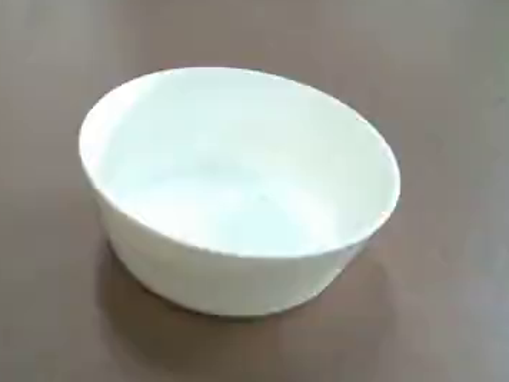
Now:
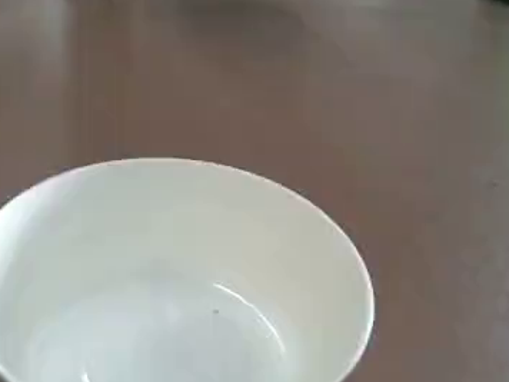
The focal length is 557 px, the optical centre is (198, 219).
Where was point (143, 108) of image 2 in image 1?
[197, 25]
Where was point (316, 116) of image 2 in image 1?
[352, 39]
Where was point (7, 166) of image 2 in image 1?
[87, 69]
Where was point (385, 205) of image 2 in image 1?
[414, 115]
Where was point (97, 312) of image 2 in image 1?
[190, 179]
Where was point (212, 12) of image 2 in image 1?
out of view
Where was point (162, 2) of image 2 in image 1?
out of view
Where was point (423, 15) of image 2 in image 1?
out of view
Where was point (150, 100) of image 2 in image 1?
[202, 19]
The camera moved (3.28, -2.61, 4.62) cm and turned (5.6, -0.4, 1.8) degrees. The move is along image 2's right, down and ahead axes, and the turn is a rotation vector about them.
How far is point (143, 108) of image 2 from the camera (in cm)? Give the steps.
In image 1: (197, 25)
Lens distortion: small
Corrected for the turn = (197, 25) rotated by (-5.6, 0.4, -1.8) degrees = (196, 84)
Parallax in x = 196 - 143 = 53 px
Pixels from centre = 196 - 198 = -2 px
Depth = (focal length · move right - pixels from centre · move ahead) / parallax = (557 · 3.28 - (-2) · 4.62) / 53 = (1826.96 - (-9.24)) / 53 = 1836.2 / 53 = 34.6 cm
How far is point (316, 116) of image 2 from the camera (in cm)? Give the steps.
In image 1: (352, 39)
Lens distortion: small
Corrected for the turn = (352, 39) rotated by (-5.6, 0.4, -1.8) degrees = (347, 93)
Parallax in x = 347 - 316 = 31 px
Pixels from centre = 347 - 198 = 149 px
Depth = (focal length · move right - pixels from centre · move ahead) / parallax = (557 · 3.28 - 149 · 4.62) / 31 = (1826.96 - 688.38) / 31 = 1138.58 / 31 = 36.7 cm
